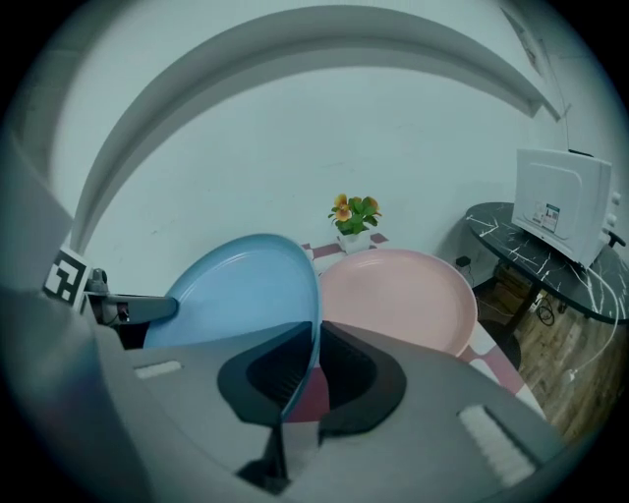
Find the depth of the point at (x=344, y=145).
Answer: That's 42.8 centimeters.
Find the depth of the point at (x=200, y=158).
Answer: That's 41.9 centimeters.
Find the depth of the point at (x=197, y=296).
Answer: That's 17.4 centimeters.
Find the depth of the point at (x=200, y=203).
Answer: That's 48.9 centimeters.
